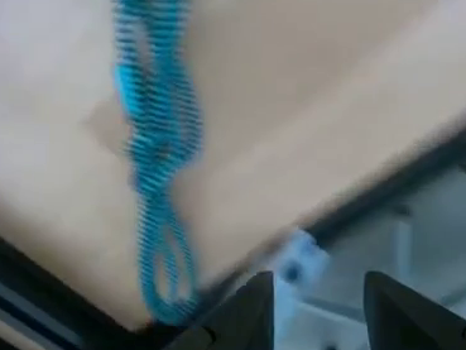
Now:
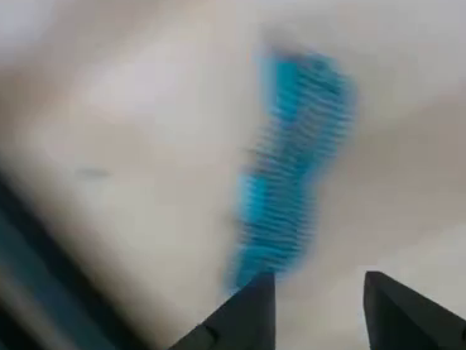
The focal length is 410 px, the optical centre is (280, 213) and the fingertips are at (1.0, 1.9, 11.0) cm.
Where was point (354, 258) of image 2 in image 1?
[241, 142]
